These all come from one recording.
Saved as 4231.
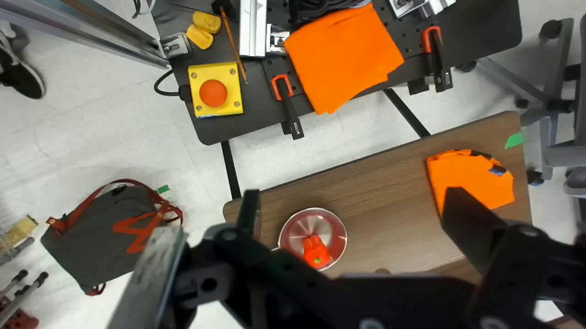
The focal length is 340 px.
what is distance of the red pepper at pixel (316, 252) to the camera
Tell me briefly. About 0.66 metres.
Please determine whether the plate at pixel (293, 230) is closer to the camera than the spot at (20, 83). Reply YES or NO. YES
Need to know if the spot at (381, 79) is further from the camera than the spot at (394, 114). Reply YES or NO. NO
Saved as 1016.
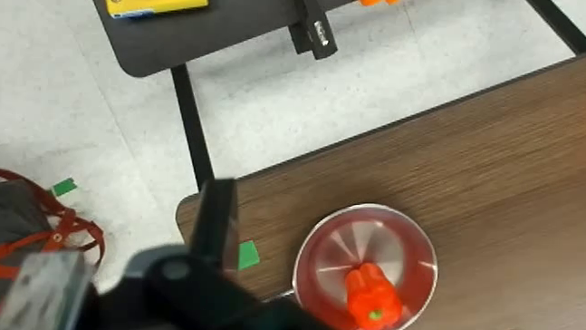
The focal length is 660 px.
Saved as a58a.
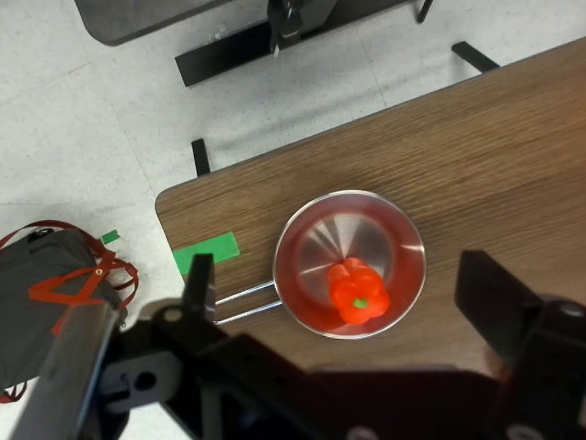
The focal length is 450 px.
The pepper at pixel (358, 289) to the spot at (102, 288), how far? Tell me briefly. About 0.82 metres apart.
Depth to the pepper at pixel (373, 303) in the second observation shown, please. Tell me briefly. Roughly 0.62 metres from the viewpoint.
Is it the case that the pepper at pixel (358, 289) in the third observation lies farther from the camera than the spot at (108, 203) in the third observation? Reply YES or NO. NO
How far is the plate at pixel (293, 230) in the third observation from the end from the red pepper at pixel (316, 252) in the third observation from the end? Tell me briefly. About 0.06 metres apart.
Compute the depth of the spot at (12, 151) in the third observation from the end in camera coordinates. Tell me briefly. That's 1.23 metres.
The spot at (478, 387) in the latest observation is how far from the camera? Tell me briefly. Looks like 0.09 metres.
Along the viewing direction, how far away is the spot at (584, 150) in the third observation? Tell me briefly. It's roughly 0.45 metres from the lens.
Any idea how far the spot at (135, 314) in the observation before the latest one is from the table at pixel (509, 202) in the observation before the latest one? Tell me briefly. That's roughly 0.61 metres.
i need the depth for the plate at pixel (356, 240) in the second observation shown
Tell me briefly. The plate at pixel (356, 240) in the second observation shown sits about 0.66 metres away.
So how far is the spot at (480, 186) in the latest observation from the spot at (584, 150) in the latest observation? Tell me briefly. Estimated: 0.10 metres.
